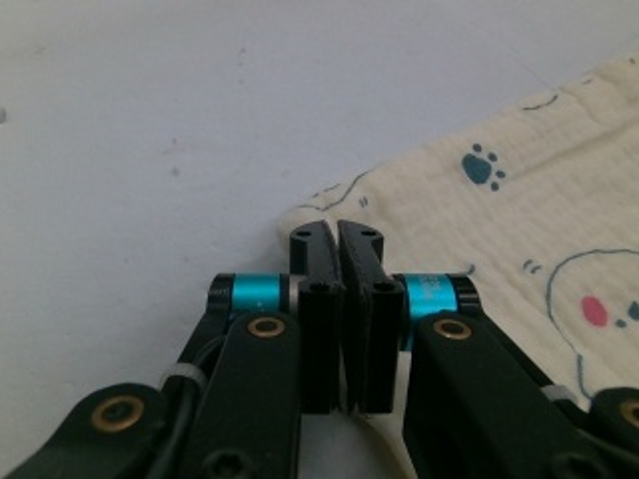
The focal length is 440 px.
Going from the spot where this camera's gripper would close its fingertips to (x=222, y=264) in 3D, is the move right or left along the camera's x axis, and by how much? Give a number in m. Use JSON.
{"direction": "left", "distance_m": 0.027}

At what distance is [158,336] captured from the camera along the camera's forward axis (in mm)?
101

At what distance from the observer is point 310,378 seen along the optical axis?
80mm

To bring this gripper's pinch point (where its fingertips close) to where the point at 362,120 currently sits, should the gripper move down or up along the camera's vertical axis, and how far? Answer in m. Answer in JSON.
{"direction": "up", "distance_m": 0.049}

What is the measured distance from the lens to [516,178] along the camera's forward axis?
149 mm

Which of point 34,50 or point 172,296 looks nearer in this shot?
point 172,296

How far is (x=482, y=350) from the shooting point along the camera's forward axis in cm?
6.7

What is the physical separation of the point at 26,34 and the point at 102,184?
0.078 m

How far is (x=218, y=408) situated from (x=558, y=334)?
0.101 metres

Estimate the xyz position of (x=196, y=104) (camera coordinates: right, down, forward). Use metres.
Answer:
(-0.042, -0.045, 0.144)

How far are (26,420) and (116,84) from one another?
4.21 inches

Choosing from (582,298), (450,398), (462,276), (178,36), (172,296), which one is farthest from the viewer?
(178,36)

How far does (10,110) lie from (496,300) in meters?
0.157

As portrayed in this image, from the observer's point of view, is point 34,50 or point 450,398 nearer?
point 450,398

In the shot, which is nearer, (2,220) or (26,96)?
(2,220)

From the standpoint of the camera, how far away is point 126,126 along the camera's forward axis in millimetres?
133

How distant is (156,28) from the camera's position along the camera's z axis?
0.162m

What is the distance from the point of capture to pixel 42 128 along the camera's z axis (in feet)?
0.419

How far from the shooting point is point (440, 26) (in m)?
0.193

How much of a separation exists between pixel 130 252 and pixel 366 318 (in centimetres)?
6.8

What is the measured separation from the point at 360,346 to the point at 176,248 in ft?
0.195

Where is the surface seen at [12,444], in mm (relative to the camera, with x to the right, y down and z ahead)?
(-63, 42, 84)

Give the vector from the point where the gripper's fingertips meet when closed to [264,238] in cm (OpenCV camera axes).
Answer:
(-1.7, -0.8, 0.6)

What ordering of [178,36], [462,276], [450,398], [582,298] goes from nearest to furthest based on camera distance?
[450,398], [462,276], [582,298], [178,36]

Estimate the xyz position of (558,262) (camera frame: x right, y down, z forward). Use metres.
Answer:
(0.070, 0.007, 0.133)

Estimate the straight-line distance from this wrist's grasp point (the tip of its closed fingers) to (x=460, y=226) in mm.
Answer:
47

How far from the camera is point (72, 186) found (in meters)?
0.119
